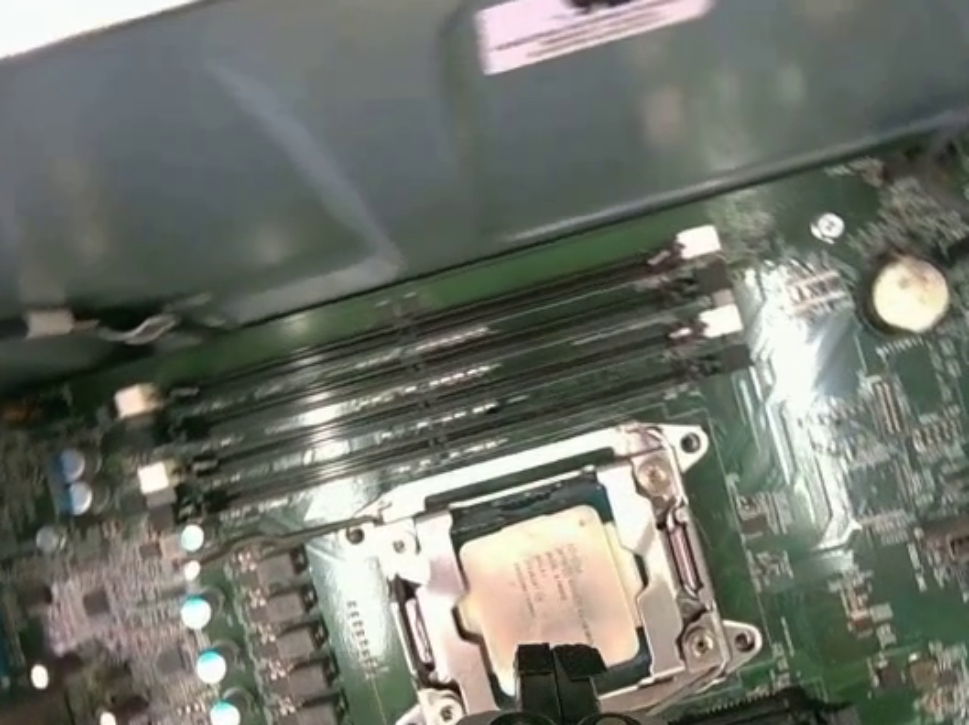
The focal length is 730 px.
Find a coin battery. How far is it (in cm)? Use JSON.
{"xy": [903, 288], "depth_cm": 19.1}
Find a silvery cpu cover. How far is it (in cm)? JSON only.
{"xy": [678, 557], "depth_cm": 19.1}
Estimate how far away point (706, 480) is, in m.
0.20
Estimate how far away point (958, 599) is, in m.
0.20
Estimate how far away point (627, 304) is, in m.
0.19
